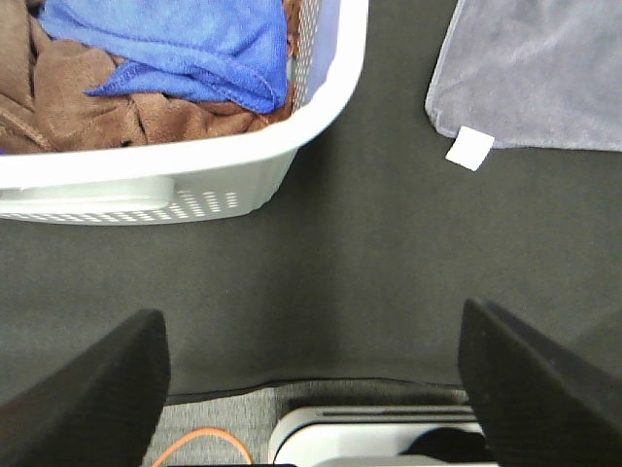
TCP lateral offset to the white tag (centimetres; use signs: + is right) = +12.9
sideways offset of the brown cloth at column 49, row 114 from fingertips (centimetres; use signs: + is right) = -14.0
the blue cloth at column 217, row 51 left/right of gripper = left
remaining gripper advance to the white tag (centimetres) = 26.3
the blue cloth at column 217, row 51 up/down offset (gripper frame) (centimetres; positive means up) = +6.0
